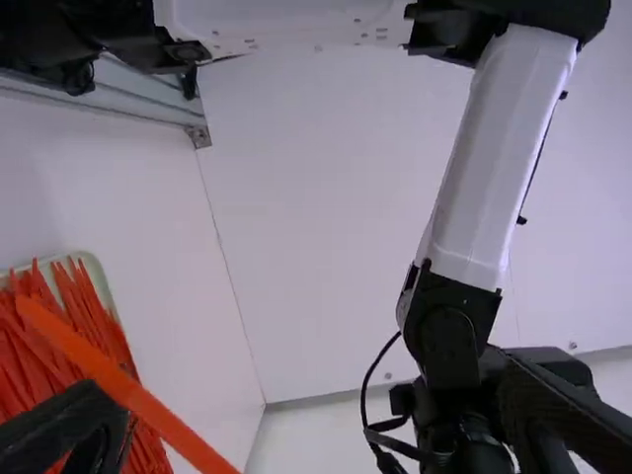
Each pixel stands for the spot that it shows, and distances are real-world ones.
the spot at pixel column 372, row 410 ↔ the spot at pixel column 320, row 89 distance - 27.1 in
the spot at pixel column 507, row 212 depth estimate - 10.3 in
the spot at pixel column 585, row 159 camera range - 29.6 in
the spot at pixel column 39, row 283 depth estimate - 13.6 in
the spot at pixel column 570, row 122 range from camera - 29.1 in
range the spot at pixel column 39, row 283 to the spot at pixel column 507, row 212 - 15.4 in
